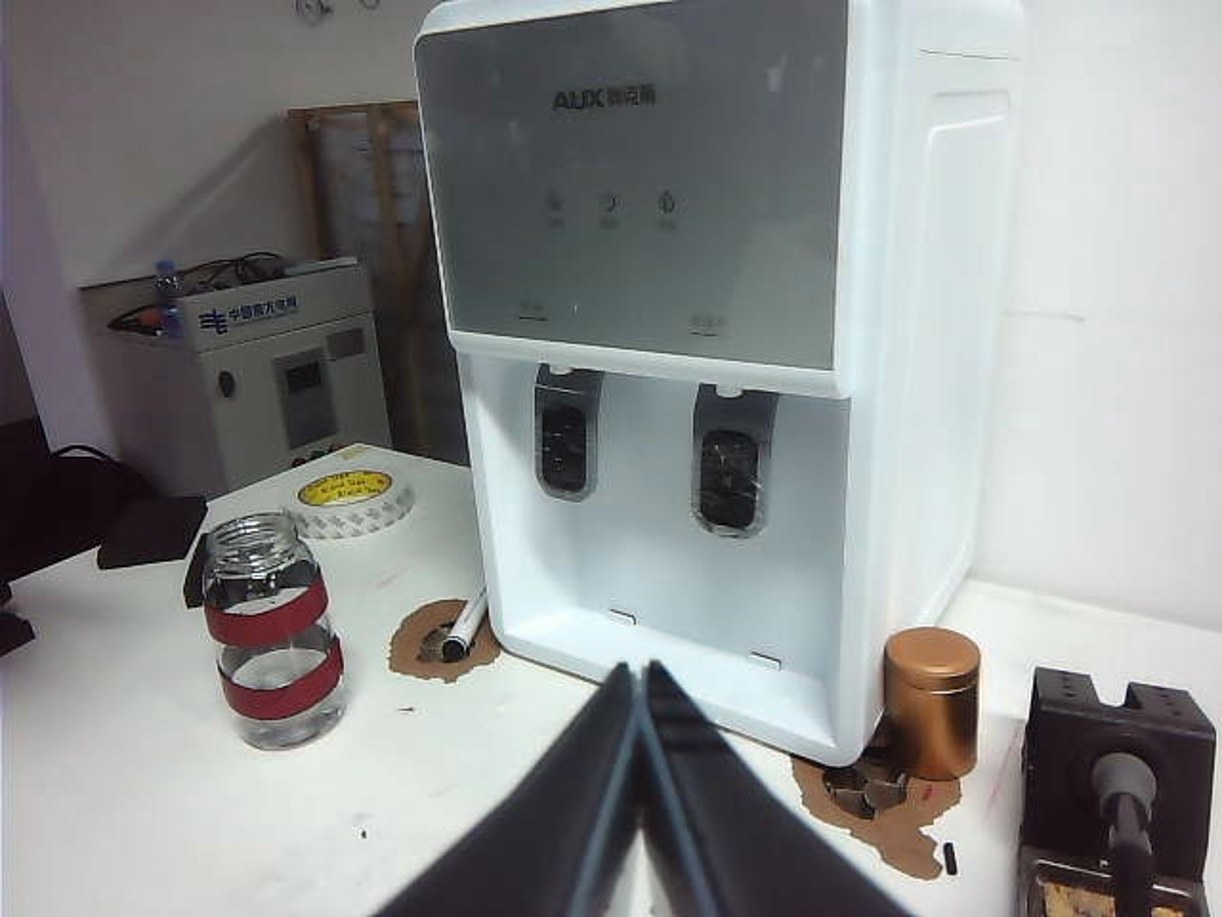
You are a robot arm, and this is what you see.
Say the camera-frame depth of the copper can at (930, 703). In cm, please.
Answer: Around 44.1 cm.
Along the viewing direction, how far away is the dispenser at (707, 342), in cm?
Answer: Around 39.6 cm.
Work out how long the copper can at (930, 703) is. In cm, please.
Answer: Around 7.7 cm.
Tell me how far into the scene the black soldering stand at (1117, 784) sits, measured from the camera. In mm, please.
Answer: Around 344 mm.
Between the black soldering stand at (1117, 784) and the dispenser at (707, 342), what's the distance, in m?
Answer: Around 0.245 m.
